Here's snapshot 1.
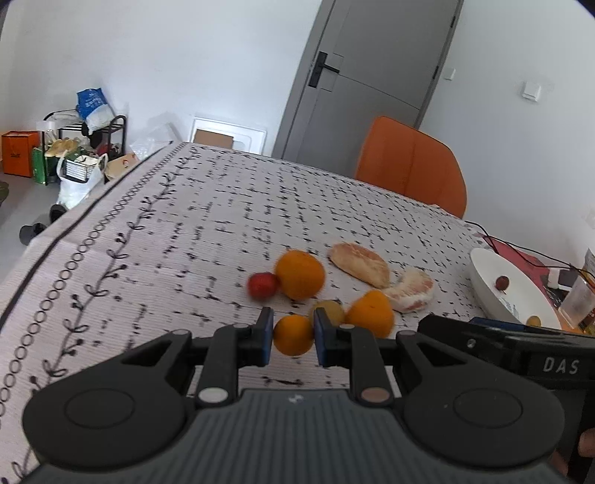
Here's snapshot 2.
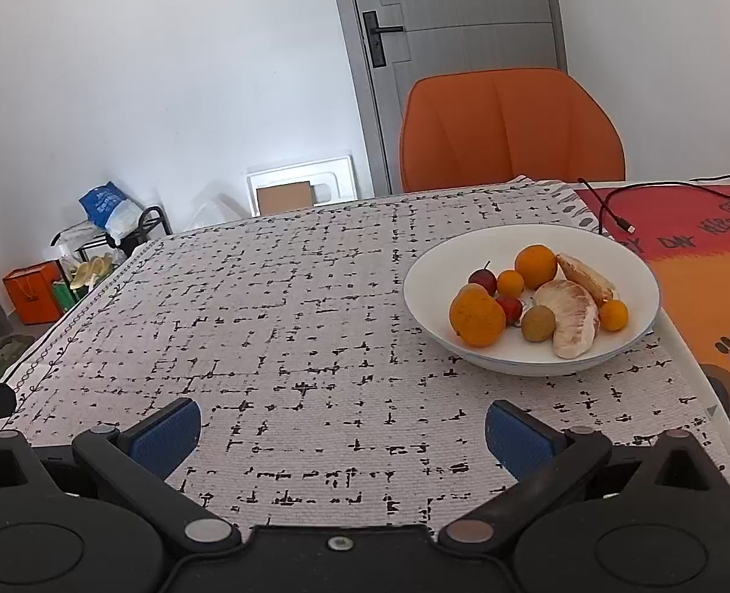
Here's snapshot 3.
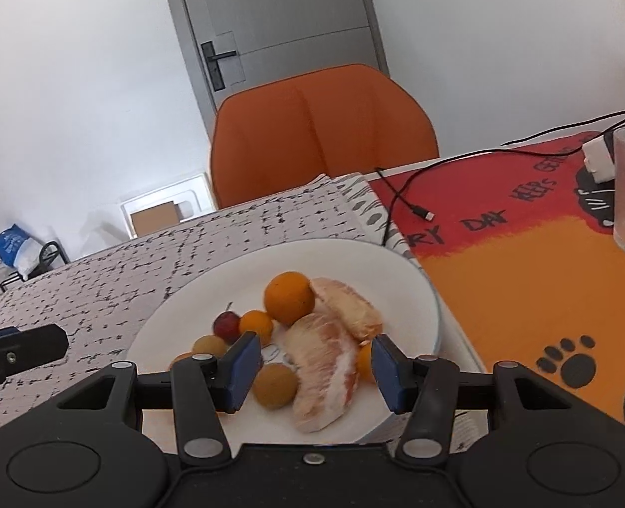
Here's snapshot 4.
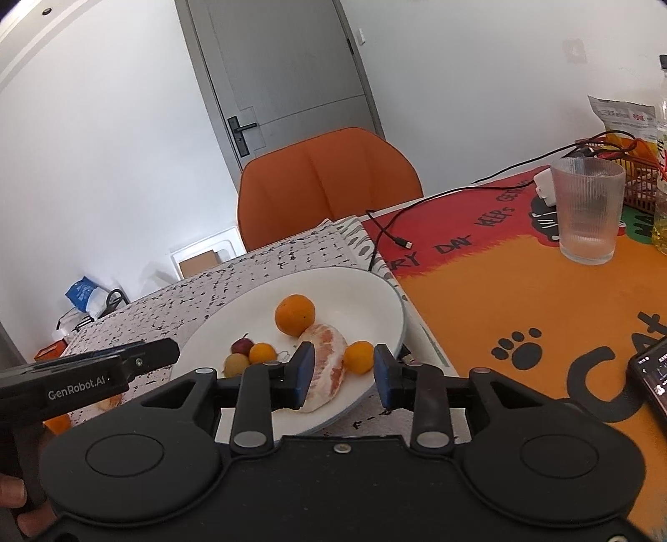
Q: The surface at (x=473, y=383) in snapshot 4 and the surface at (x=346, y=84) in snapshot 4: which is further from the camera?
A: the surface at (x=346, y=84) in snapshot 4
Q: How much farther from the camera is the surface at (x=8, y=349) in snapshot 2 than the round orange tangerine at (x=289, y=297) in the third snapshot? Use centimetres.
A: 168.6 centimetres
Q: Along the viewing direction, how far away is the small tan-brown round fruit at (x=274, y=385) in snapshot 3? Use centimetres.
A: ~20.0 centimetres
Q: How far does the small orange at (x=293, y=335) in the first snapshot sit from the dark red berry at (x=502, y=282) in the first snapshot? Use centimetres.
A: ~38.3 centimetres
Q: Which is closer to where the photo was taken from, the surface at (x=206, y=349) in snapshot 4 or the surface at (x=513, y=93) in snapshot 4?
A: the surface at (x=206, y=349) in snapshot 4
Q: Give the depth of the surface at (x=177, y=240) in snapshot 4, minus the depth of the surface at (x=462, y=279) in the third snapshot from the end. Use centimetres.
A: 126.8 centimetres
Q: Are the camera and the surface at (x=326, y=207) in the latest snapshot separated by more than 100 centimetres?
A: nope
